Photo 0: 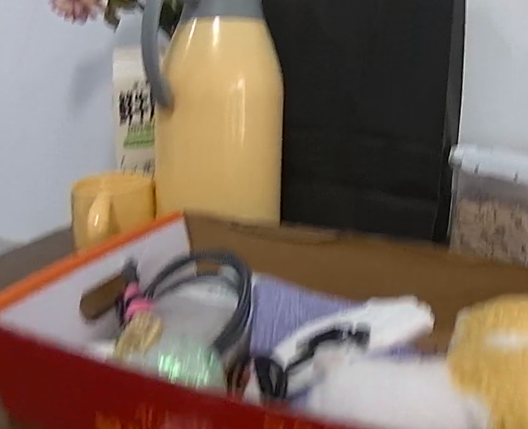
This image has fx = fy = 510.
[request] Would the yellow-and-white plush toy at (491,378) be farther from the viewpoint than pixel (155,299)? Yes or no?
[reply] no
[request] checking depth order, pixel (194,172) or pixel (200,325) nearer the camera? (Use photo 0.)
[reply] pixel (200,325)
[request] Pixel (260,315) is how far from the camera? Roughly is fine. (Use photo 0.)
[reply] about 33 cm
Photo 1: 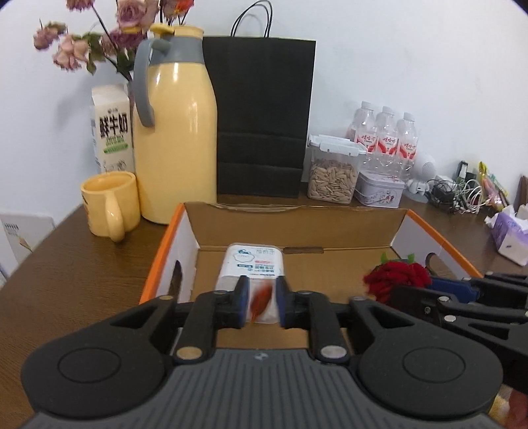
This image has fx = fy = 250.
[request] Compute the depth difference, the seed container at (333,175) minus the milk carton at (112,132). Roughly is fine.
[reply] about 10 cm
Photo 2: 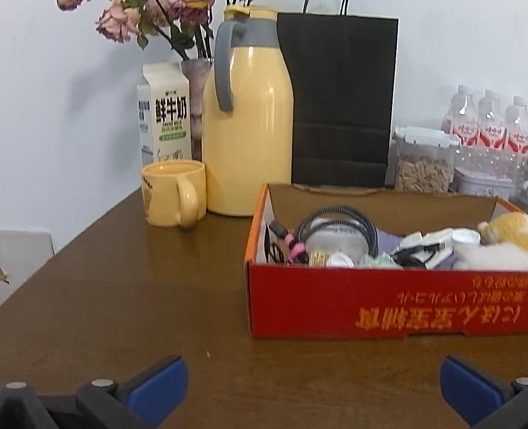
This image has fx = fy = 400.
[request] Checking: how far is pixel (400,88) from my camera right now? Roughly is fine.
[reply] about 74 cm
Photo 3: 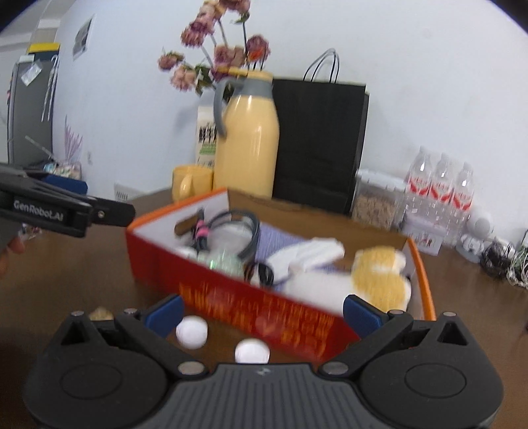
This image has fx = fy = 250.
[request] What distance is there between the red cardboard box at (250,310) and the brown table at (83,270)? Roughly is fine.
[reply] about 25 cm
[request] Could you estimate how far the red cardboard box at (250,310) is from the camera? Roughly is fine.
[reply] about 21 cm
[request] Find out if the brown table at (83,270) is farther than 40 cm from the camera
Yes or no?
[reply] no
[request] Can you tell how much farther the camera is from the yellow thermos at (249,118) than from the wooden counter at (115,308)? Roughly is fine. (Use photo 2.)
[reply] about 19 cm
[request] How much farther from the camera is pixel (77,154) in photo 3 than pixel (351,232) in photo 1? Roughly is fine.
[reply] 104 cm
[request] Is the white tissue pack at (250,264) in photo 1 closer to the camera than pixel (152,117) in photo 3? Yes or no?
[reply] yes
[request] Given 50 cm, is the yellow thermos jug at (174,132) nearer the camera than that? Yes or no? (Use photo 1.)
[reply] yes
